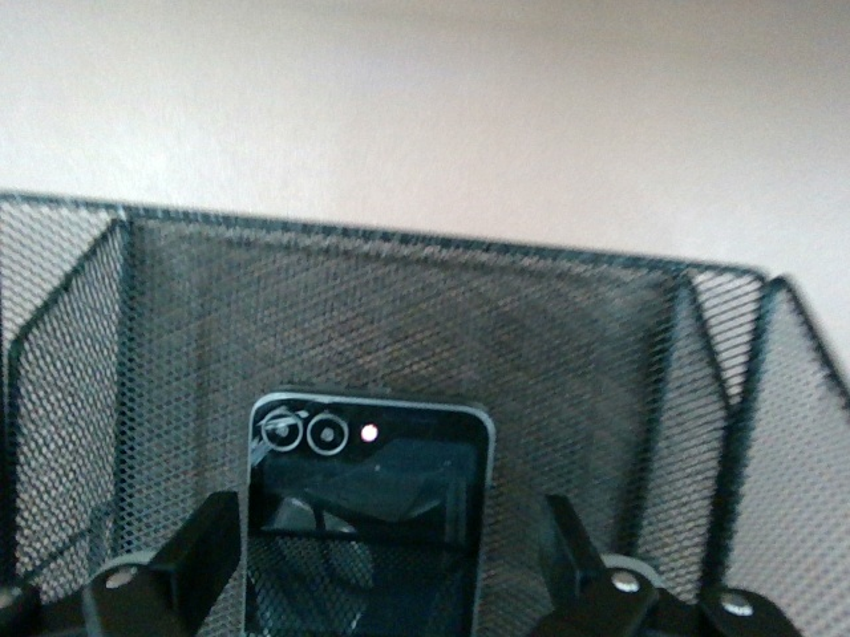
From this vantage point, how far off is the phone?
I'd say 5.9 inches.
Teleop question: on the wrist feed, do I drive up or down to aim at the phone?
In the picture, up.
